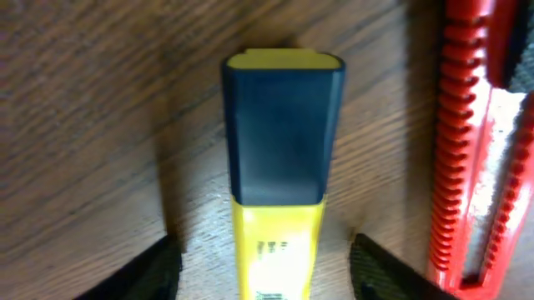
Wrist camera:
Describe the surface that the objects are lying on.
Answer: The objects are lying on a brown surface with a wood grain.
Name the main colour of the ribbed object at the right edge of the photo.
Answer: The ribbed object at the right edge is mainly red.
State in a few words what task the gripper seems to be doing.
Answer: Lining up to grasp a small object
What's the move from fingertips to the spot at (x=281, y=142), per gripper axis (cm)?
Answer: right: 0.4 cm / up: 4.9 cm / back: 1.9 cm
